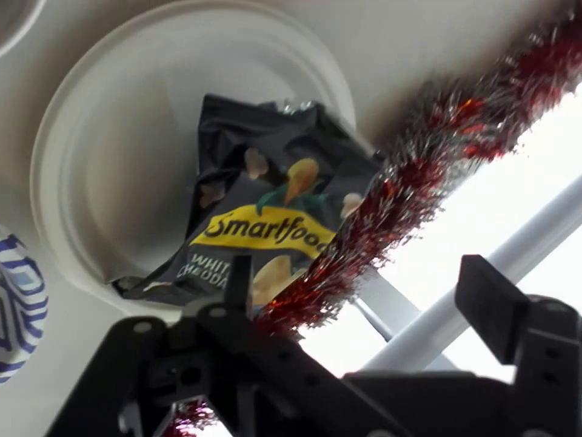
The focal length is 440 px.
- In this picture, how far from the camera is the black packet @ (x=273, y=230)?
A) 260 millimeters B) 376 millimeters C) 791 millimeters D) 546 millimeters
- A
- How far is the black packet @ (x=273, y=230) to the white plate @ (x=120, y=158)?
A) 107 millimeters B) 218 millimeters C) 905 millimeters D) 444 millimeters
- A
- What's the depth to the white plate @ (x=120, y=158)?
A) 274 millimeters B) 172 millimeters C) 108 millimeters D) 436 millimeters
- A
- What's the distance from my viewpoint to the spot at pixel (x=109, y=169)?
A) 274 millimeters B) 403 millimeters C) 870 millimeters D) 592 millimeters
- A
- camera to the spot at pixel (x=377, y=41) longer than camera to the spot at pixel (x=263, y=254)?
A) Yes B) No
- A
